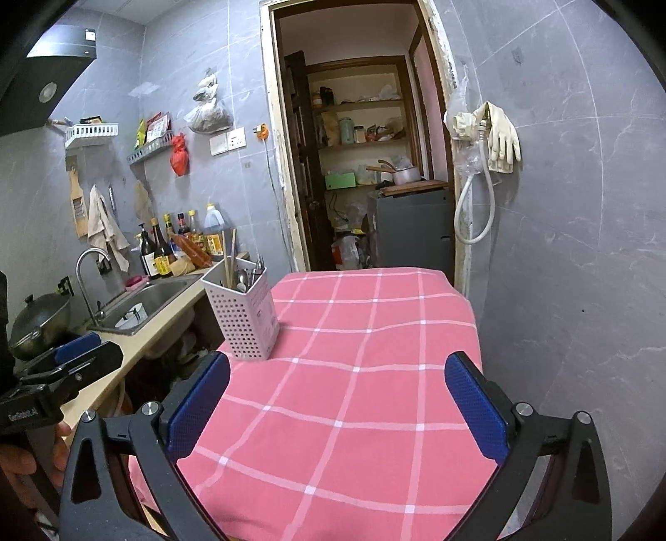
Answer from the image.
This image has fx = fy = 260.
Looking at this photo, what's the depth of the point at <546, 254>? The camera is 21.6 inches from the point at <546, 254>.
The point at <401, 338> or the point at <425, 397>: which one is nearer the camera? I'd say the point at <425, 397>.
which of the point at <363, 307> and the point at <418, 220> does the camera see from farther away The point at <418, 220> is further.
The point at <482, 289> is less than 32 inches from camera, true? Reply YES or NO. NO
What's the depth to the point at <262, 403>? That's 12.9 inches.
